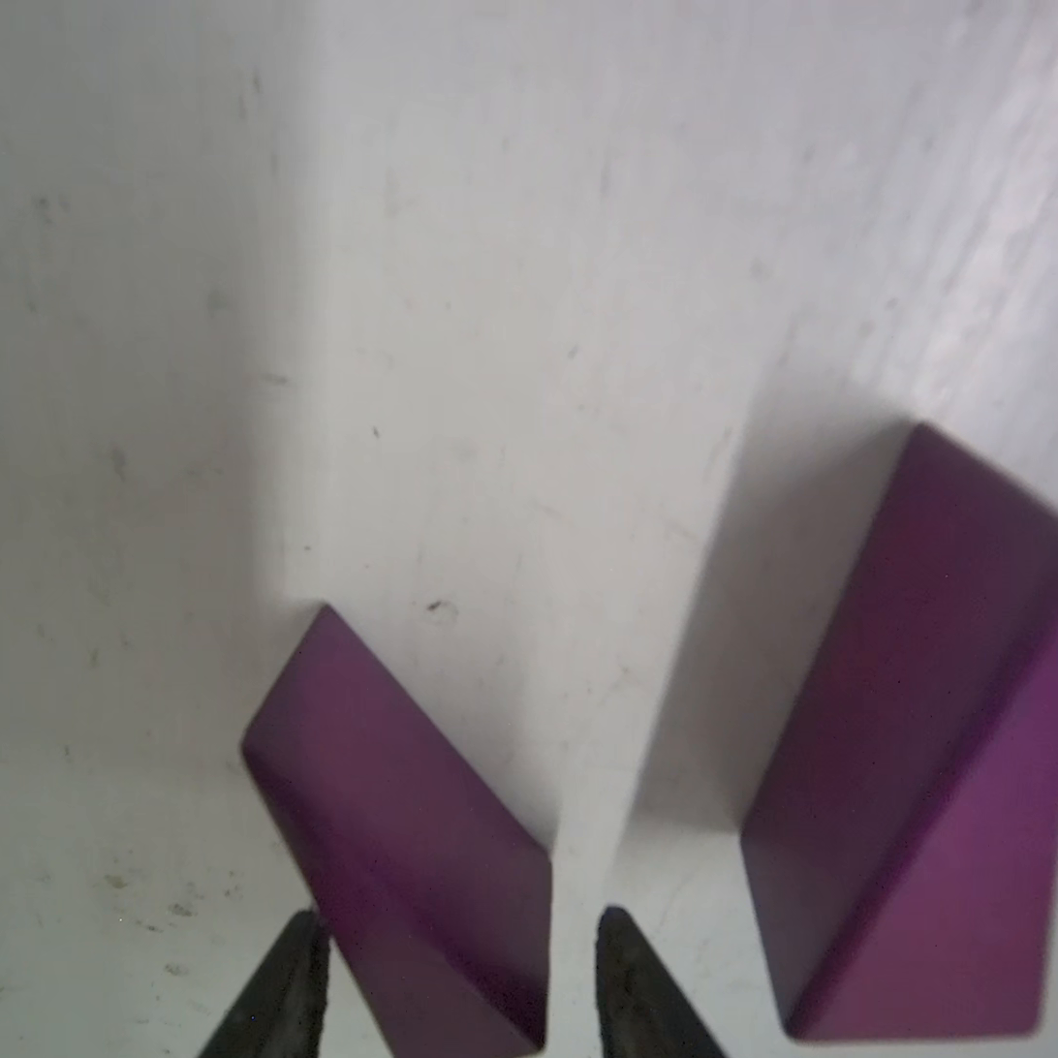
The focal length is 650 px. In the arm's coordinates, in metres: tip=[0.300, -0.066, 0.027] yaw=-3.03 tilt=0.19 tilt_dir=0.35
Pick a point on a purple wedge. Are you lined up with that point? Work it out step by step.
Purple wedge: pixel (410, 856)
Going straight down, the gripper lands at: (464, 941)
Error right in the picture ≈ -0.006 m
Error up in the picture ≈ 0.019 m
Picture right, in the arm's axes = (cos(yaw), sin(yaw)) = (cos(-3.03), sin(-3.03)) = (-0.994, -0.111)
Picture up, in the arm's axes = (-sin(yaw), cos(yaw)) = (0.111, -0.994)
Move = error right × picture right + error up × picture up = -0.006 × (-0.994, -0.111) + 0.019 × (0.111, -0.994) = (0.008, -0.018) m
New position = tip + move = (0.300, -0.066) + (0.008, -0.018) = (0.308, -0.084) m
Length of the move = √(0.008² + (-0.018)²) = 0.01970 m
Lined up (within 0.02 m)? 0.01970 < 0.02, so yes
